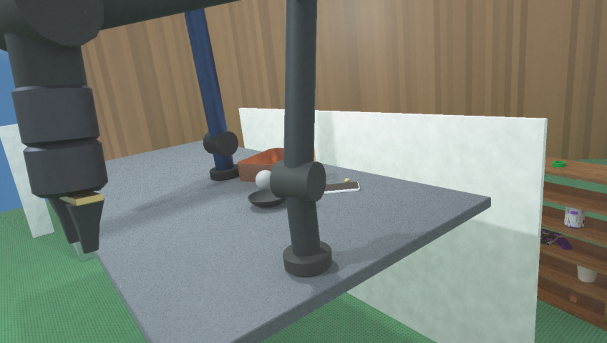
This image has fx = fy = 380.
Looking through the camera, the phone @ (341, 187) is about 121cm away.
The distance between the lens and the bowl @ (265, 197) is 120cm.
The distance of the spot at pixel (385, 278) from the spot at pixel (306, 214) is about 129cm.
